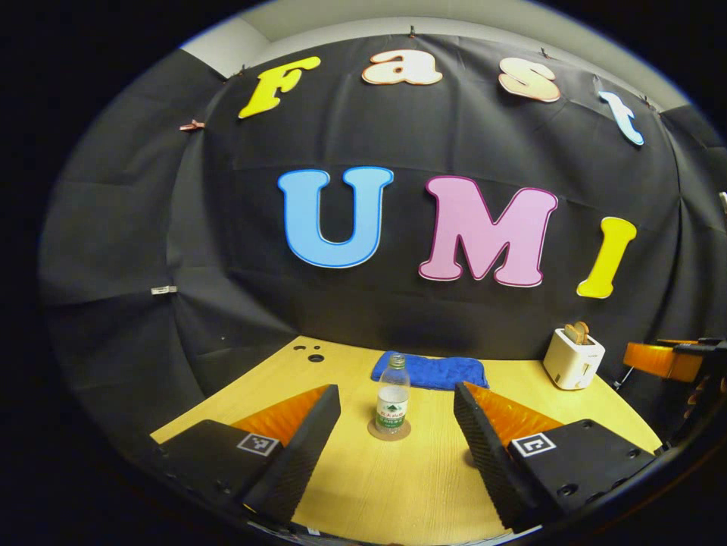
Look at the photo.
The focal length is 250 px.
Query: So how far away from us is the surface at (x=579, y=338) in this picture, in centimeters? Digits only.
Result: 48.1
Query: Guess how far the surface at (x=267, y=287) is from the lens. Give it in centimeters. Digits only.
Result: 79.0
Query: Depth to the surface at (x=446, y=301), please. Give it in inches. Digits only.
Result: 25.3
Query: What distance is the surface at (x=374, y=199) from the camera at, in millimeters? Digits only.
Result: 594
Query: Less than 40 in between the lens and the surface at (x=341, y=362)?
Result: Yes
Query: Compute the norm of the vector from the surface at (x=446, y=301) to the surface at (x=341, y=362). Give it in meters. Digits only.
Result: 0.404
